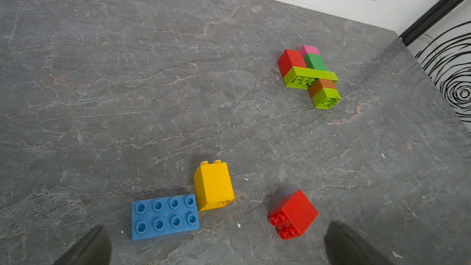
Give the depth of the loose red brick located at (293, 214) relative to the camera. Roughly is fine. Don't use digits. twenty-six centimetres
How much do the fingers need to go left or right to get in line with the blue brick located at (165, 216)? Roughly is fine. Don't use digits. left five centimetres
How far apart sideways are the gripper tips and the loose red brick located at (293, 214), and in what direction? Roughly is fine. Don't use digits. right nine centimetres
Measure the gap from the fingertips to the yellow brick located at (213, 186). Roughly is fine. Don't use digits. sixteen centimetres
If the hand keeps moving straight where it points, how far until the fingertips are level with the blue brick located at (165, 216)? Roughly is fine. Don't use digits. ten centimetres
